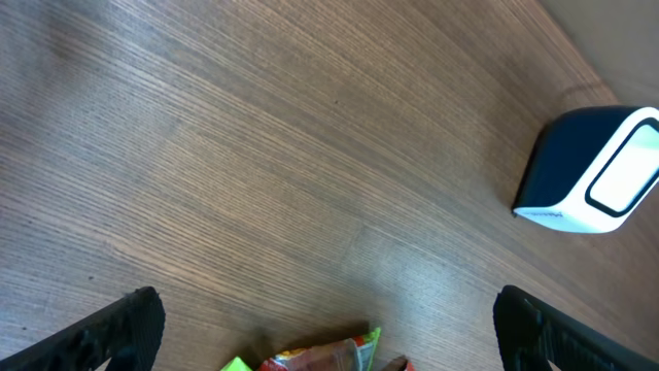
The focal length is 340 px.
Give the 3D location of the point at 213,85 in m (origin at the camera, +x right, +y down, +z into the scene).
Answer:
(-0.082, -0.071, 0.232)

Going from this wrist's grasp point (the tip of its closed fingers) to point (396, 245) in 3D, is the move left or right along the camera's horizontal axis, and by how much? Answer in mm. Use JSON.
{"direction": "right", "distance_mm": 61}

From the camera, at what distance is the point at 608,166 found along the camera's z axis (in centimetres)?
28.5

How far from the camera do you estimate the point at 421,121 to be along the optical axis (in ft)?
0.979

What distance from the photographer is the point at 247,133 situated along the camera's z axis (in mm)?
244

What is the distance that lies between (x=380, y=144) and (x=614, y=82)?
323mm

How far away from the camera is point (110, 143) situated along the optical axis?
0.701ft

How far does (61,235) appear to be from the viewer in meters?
0.209

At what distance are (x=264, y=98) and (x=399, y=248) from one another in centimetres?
17.5

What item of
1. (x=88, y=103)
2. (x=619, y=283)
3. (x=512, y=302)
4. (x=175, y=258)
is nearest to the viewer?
(x=512, y=302)

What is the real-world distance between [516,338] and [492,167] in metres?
0.283

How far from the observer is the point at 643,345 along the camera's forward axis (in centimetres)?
48.1

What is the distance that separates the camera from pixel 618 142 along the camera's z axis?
27.5cm

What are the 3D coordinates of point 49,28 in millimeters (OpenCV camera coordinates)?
(-166, -94, 196)

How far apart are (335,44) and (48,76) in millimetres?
189

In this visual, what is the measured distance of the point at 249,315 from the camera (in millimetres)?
259

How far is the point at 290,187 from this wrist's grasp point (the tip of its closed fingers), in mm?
171

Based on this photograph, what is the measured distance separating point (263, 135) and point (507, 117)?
9.70 inches

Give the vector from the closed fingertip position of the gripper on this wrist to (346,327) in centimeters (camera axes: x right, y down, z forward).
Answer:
(1.5, 9.0, 19.8)

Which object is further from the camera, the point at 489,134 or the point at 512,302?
the point at 489,134

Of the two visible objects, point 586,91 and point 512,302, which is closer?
point 512,302

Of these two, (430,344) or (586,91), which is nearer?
(430,344)

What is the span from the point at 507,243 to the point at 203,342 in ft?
1.011

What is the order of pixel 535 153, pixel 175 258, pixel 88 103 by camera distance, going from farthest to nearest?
pixel 535 153 → pixel 175 258 → pixel 88 103

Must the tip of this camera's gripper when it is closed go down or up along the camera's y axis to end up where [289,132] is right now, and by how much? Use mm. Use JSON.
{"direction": "up", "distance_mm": 75}

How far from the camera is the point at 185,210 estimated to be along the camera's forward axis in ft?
0.770

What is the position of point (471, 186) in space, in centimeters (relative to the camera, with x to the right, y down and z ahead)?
(13.8, 0.0, 32.8)
